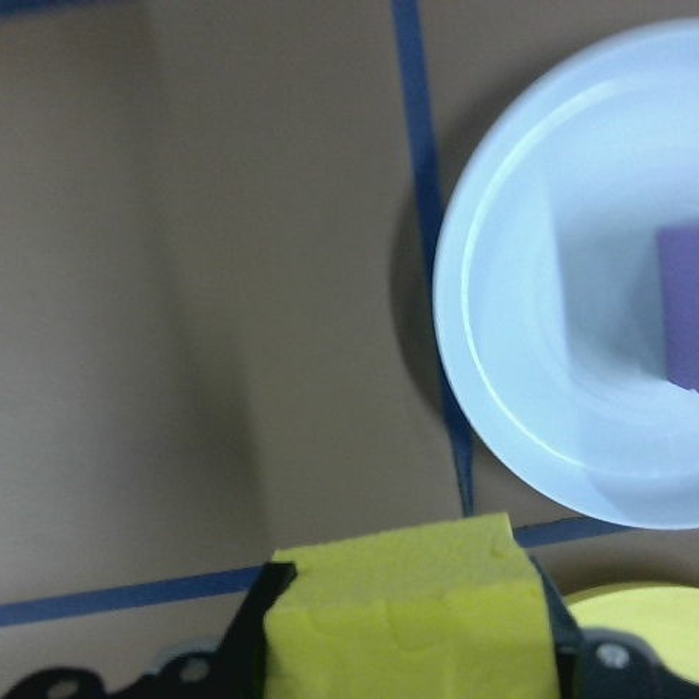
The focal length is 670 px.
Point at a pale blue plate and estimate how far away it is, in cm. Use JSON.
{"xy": [673, 123], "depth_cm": 25.1}
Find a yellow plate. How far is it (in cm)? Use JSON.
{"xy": [696, 626], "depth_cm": 28.1}
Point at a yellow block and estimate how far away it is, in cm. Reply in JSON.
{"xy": [421, 612], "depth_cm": 11.6}
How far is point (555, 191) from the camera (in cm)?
25.4
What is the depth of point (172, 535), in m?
0.280
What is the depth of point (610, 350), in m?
0.264
